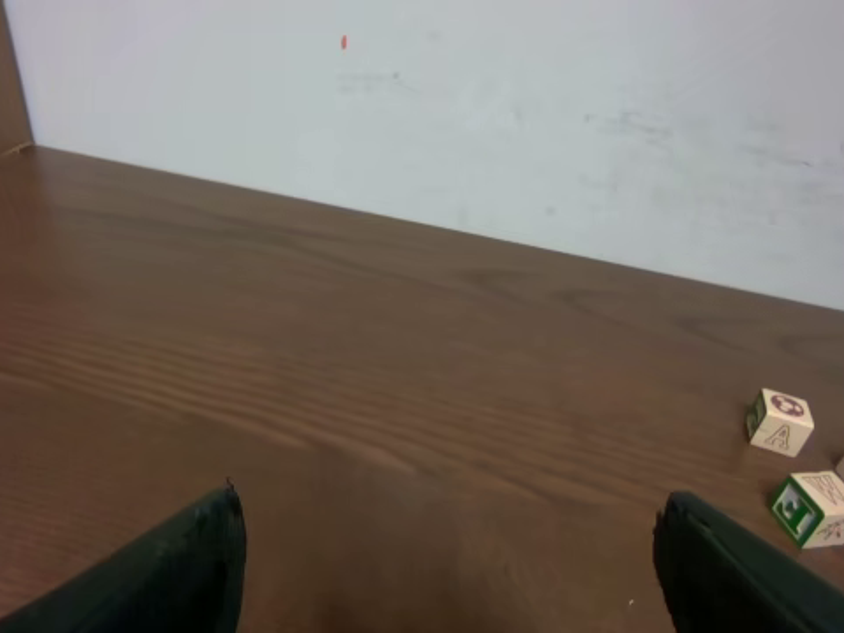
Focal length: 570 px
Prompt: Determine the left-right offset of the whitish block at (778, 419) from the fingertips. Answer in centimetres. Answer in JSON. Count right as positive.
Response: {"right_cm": 21.3}

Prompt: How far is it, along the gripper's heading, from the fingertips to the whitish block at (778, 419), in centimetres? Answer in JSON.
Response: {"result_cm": 23.4}

